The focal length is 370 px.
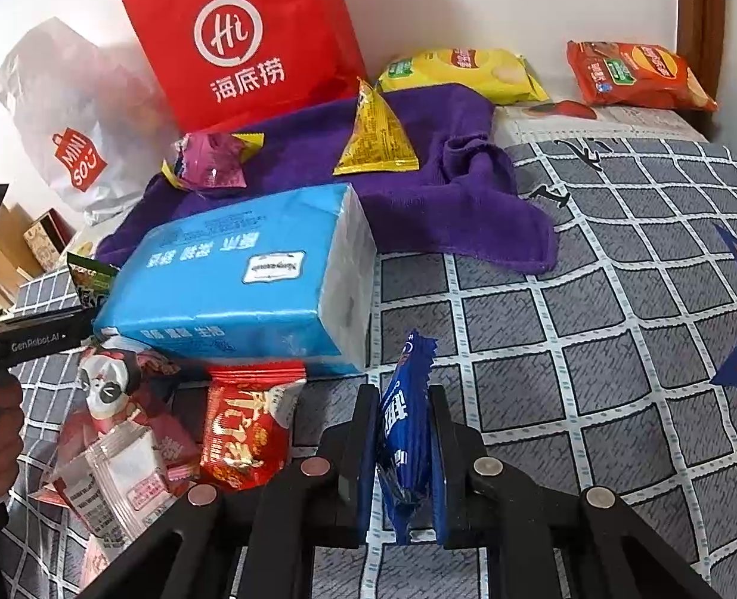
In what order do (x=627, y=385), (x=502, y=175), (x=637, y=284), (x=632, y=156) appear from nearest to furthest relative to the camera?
1. (x=627, y=385)
2. (x=637, y=284)
3. (x=502, y=175)
4. (x=632, y=156)

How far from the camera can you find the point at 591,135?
265 mm

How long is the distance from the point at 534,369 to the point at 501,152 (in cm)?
13.4

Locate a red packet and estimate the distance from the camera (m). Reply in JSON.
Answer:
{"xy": [245, 422], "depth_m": 0.147}

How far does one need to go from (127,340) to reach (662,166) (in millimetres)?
383

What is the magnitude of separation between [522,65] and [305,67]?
237 millimetres

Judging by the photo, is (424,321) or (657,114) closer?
(424,321)

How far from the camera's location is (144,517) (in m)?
0.113

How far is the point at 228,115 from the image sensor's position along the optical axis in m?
0.374

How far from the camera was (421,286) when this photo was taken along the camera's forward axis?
198mm

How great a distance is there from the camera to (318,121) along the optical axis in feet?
1.168

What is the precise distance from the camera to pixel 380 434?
0.325 ft

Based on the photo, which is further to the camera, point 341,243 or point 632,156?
point 632,156

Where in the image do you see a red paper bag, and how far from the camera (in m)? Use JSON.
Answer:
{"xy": [251, 22], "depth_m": 0.283}

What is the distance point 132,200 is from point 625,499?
0.592 metres

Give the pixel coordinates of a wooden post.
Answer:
[699,4]

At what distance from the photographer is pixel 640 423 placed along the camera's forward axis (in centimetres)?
11.5

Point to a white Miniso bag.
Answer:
[73,135]

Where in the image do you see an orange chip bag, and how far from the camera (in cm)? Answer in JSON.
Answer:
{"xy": [639, 76], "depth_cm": 27.5}

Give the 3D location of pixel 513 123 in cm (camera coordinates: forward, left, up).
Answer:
(29.8, -13.3, 16.6)

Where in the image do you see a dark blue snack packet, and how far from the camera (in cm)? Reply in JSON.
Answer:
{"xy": [408, 434], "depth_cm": 9.0}

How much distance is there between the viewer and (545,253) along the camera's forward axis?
18.3cm

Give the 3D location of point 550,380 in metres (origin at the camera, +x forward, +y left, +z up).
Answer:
(0.143, -0.078, -0.035)
